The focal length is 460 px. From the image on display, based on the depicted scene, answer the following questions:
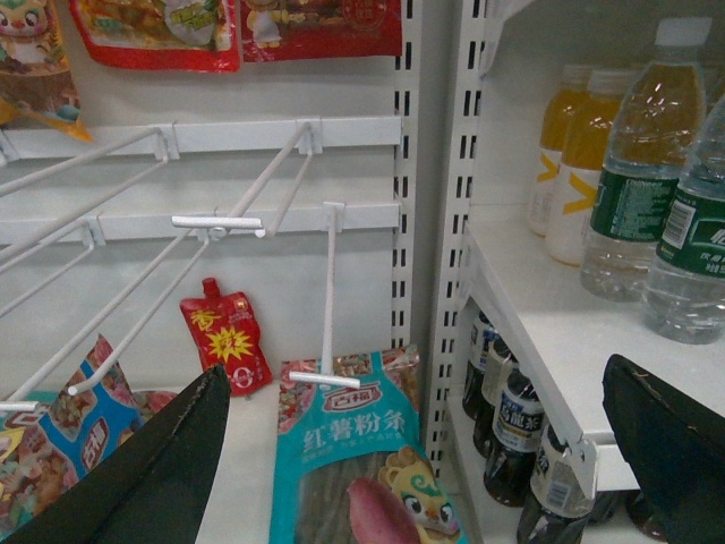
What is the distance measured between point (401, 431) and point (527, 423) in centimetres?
14.0

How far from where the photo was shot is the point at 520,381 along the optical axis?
490 millimetres

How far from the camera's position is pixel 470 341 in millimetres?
672

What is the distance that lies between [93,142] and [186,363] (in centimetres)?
32.0

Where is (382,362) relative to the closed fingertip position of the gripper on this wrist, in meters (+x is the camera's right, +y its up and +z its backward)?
(0.002, -0.090, -0.557)

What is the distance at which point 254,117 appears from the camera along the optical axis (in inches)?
19.12

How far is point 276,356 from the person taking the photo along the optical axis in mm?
657

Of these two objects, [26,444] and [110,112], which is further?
[110,112]

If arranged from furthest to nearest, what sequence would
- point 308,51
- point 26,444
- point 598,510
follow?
point 598,510 > point 308,51 > point 26,444

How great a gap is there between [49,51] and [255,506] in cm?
48.8

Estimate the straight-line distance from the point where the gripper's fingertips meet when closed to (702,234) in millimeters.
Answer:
315

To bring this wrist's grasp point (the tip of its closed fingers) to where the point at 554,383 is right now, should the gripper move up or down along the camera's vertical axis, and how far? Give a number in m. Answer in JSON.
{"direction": "down", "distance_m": 0.049}

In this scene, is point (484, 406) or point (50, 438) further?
point (484, 406)

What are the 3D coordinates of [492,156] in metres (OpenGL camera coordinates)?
(0.139, 0.151, -0.543)

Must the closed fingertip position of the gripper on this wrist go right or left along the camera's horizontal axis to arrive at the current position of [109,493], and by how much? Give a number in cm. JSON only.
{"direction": "left", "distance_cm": 4.6}

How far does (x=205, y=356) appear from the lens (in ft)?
2.047

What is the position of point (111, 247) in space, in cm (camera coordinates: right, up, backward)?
(-31.7, 4.4, -54.6)

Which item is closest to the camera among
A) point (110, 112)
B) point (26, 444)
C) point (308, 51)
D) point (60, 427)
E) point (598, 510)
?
point (26, 444)

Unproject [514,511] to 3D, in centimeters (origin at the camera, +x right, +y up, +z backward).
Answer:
(16.9, -27.6, -54.9)

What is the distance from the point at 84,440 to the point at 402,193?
1.355ft

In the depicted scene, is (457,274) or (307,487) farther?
(457,274)

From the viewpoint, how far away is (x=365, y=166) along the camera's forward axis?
0.533m

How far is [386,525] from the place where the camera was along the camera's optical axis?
431mm

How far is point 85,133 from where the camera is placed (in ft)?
1.421

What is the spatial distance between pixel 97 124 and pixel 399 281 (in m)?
0.398

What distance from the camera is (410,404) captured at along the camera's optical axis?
586mm

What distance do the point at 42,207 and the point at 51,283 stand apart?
0.105 m
